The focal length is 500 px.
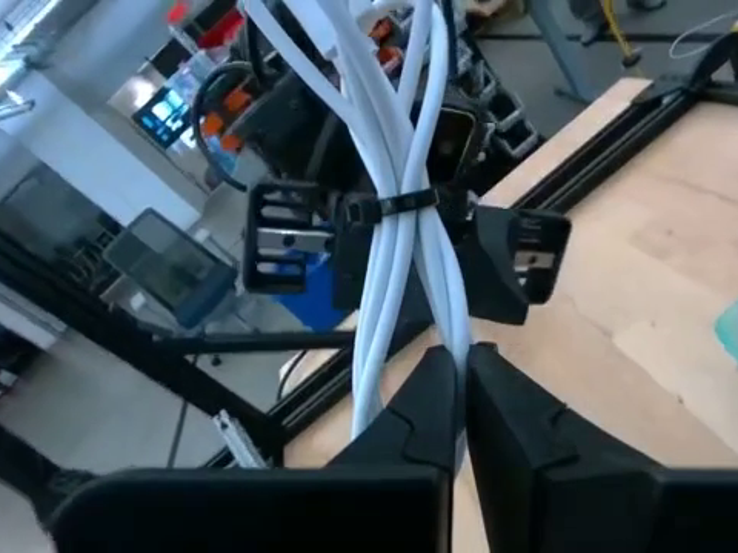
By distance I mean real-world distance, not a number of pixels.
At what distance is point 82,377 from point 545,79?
16.205 ft

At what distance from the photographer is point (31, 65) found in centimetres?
477.5

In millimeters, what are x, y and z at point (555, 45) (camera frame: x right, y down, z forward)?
(914, -1131, 2365)

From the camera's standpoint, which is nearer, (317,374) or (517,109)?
(317,374)

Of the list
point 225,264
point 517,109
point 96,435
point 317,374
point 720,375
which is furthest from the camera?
point 96,435

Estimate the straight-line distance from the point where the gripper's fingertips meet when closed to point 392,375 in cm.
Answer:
55.6

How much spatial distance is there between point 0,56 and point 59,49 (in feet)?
2.06

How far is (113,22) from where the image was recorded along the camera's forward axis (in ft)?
15.39

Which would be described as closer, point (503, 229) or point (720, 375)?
point (503, 229)

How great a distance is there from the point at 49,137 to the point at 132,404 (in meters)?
2.96

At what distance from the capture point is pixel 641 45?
2571mm

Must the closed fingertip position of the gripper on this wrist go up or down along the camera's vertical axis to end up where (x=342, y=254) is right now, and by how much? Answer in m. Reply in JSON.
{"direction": "up", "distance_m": 0.030}

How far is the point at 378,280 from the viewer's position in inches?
4.18

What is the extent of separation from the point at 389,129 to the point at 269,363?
2.92 metres

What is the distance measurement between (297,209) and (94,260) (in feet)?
19.20

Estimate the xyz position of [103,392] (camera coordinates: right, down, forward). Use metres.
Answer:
(-2.230, 0.981, 4.354)

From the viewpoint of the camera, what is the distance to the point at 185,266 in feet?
11.22

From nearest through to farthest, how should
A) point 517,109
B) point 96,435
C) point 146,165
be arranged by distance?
point 517,109, point 96,435, point 146,165

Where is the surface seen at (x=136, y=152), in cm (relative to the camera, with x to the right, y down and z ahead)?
(-236.4, -126.4, 525.7)

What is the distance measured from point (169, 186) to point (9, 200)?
141.3 cm

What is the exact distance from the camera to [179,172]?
5.58 meters

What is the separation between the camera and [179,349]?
620 mm

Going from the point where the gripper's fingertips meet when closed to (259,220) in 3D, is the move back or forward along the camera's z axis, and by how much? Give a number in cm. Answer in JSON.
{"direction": "forward", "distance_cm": 13.4}

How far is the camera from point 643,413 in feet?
1.28

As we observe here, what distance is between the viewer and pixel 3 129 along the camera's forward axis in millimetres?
4898

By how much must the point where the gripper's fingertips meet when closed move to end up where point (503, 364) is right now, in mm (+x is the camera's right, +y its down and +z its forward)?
(7, -3, -16)

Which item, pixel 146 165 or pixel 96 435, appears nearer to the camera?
pixel 96 435
